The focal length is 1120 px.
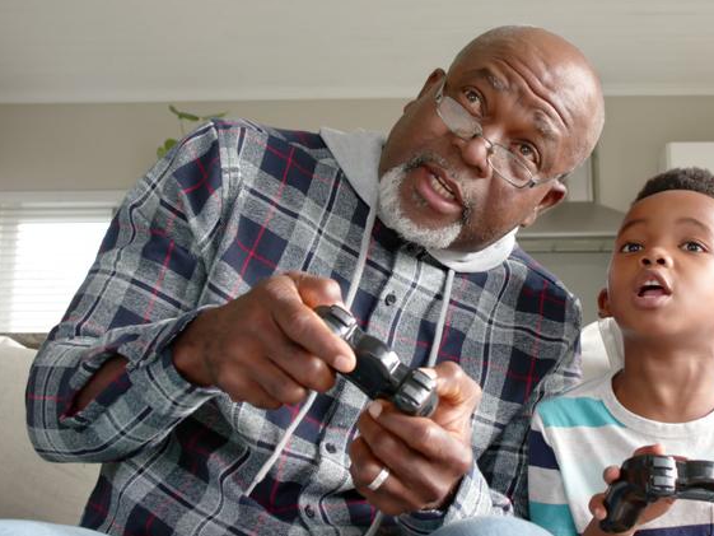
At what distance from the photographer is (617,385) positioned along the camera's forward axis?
1382 mm

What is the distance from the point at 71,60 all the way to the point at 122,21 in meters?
0.53

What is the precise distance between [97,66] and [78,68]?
0.36ft

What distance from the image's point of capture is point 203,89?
6.39 m

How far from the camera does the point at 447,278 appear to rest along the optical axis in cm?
132

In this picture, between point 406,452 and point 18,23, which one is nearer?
point 406,452

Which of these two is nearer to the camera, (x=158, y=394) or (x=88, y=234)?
(x=158, y=394)

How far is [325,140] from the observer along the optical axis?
4.41ft

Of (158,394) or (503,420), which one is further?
(503,420)

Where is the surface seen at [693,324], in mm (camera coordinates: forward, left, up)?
(1287, -393, -66)

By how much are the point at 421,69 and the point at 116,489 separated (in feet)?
17.1

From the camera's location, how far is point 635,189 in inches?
240

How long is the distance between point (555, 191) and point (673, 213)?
0.15 metres

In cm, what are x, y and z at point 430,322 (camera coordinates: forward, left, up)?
(130, -9, -6)

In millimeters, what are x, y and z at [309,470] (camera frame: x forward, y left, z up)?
(1152, 47, -205)

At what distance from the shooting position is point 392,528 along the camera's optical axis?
117 centimetres

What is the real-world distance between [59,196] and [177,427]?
546cm

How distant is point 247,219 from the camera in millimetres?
1235

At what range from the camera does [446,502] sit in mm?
1026

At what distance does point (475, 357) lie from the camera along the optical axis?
1.30m

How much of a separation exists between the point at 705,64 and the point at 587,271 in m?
1.32

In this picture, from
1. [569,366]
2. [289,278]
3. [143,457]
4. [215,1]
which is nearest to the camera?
[289,278]

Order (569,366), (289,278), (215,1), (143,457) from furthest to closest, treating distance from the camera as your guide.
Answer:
(215,1)
(569,366)
(143,457)
(289,278)
